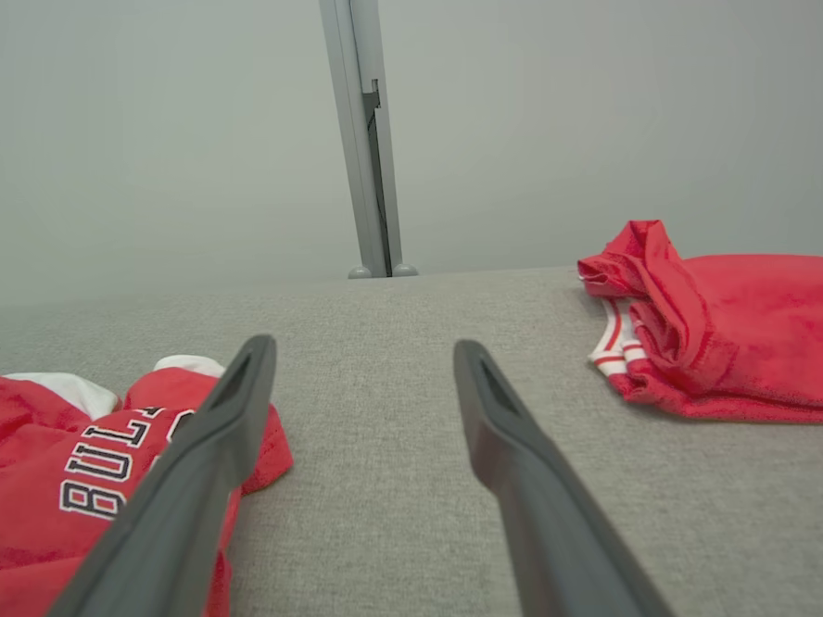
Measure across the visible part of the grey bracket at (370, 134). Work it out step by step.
Physical span ≈ 6.8 cm
Endpoints: (342, 139), (391, 132)
Span in pixels = √((391 - 342)² + (139 - 132)²) = 49 px
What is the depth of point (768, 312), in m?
0.248
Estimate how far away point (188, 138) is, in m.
0.659
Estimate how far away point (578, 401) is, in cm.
24.0
